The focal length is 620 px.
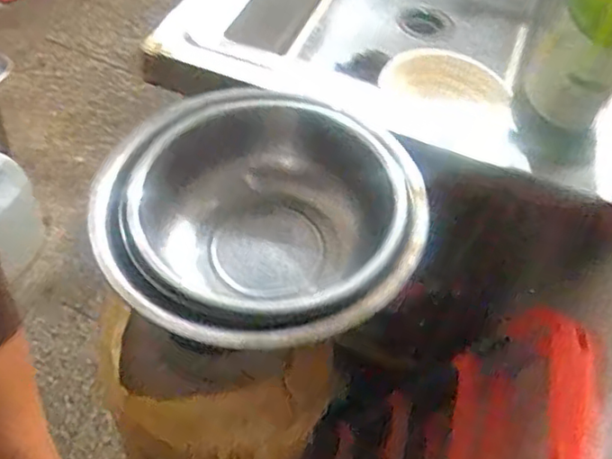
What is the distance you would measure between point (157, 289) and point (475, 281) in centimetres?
43.8

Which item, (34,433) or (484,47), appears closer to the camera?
(34,433)

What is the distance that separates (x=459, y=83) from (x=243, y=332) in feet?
1.99

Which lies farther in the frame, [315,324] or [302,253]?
[302,253]

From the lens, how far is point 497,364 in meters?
0.87

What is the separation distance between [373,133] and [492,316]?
318 millimetres

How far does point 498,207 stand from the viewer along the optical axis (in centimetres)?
74.9

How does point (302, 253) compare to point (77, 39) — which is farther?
point (77, 39)

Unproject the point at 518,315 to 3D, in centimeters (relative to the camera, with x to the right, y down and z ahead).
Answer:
(26.7, 10.8, 80.6)

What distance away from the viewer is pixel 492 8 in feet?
4.70

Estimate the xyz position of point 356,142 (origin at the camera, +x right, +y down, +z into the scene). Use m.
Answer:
(0.053, -0.092, 0.656)

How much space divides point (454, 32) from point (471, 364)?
2.452 feet

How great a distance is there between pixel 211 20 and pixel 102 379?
2.892 ft

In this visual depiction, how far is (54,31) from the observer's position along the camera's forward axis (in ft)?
6.58

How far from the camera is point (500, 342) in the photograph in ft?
2.79

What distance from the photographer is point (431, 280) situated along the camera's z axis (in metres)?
0.83

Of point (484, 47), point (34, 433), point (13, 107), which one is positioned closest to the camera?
point (34, 433)

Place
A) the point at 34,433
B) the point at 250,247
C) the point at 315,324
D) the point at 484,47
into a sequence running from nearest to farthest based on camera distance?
the point at 34,433, the point at 315,324, the point at 250,247, the point at 484,47

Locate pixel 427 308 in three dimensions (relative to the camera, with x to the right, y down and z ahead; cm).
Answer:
(16.5, 10.8, 86.7)

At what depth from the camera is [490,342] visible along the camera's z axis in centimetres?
85.5

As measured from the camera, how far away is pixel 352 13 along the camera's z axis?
1.32 metres

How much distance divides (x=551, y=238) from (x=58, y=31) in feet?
5.97

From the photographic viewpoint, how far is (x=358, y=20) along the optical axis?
131.4 centimetres
